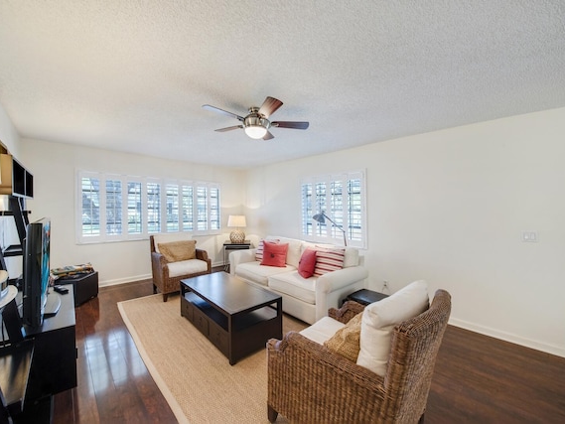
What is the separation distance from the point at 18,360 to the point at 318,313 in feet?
7.79

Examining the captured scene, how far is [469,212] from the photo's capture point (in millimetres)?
2939

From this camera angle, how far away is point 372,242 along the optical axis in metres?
3.78

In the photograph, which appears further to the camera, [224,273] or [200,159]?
[200,159]

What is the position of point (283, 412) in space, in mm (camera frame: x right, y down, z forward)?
(2, 1225, 1465)

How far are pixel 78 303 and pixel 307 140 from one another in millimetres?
3960

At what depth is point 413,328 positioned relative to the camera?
3.40 ft

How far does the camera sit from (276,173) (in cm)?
523

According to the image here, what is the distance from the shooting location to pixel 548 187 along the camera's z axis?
8.24ft

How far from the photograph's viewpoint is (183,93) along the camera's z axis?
2073mm

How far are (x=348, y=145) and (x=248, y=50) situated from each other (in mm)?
2610

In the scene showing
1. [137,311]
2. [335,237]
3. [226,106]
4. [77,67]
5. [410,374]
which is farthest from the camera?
[335,237]

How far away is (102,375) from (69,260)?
8.88 feet

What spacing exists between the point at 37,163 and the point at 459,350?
5.94 meters

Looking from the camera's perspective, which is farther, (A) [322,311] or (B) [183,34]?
(A) [322,311]

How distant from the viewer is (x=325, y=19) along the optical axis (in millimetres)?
1322

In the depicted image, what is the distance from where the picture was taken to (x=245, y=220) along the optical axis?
583 cm

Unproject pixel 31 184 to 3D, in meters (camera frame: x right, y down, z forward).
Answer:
(-2.60, -0.29, 2.36)

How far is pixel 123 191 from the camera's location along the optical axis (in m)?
4.23

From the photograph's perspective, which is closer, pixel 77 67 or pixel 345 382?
pixel 345 382

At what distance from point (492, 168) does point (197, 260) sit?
14.0 feet

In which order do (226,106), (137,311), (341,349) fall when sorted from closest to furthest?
(341,349), (226,106), (137,311)

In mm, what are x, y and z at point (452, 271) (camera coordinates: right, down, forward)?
(2083, 735, 3057)
